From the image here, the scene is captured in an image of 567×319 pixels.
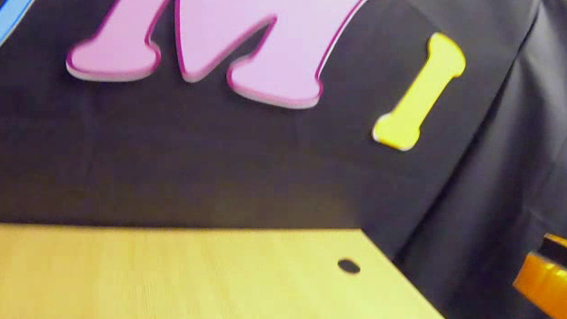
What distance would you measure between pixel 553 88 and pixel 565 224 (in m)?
0.375

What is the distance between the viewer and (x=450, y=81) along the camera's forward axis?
0.442 m

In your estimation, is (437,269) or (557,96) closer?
(557,96)

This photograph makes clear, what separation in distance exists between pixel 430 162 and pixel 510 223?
0.266 metres

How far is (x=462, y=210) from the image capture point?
0.531 m

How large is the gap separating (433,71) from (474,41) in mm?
119

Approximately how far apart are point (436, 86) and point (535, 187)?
343mm

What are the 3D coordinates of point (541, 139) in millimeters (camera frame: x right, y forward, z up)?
(522, 443, 88)

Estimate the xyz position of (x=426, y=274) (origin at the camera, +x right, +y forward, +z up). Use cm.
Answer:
(34.8, 60.4, -31.1)

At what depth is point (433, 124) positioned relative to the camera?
1.567ft

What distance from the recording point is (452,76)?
1.436 ft

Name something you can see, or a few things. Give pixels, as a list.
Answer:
- wooden worktop [131, 293]

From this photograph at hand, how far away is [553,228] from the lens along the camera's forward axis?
0.457m

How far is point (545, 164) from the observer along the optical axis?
1.465 feet

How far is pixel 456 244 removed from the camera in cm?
55.7

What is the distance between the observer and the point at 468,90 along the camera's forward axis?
1.493ft
